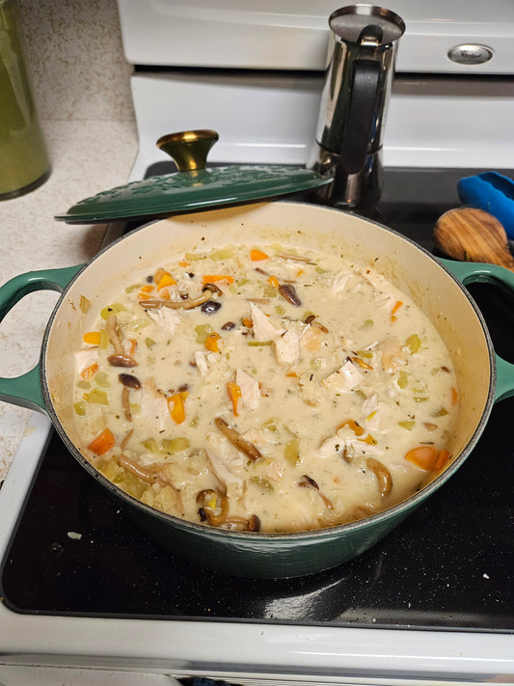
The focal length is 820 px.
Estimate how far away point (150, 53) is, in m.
0.755
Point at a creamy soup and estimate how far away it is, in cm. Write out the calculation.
Pixel: (265, 390)
Opposite edges: (77, 378), (456, 401)
Apparent size = √((456 − 77)² + (401 − 378)²) = 380 px
Physical size ≈ 28.5 cm
Distance = focal length × physical size ÷ apparent size = 820 × 28.5 ÷ 380 = 61.5 cm
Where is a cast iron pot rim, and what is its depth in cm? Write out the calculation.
Pixel: (275, 536)
Opposite edges: (59, 432), (487, 417)
Apparent size = √((487 − 59)² + (432 − 417)²) = 428 px
Physical size ≈ 24.7 cm
Distance = focal length × physical size ÷ apparent size = 820 × 24.7 ÷ 428 = 47.3 cm
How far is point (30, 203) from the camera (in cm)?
81.4
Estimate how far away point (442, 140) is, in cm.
85.5
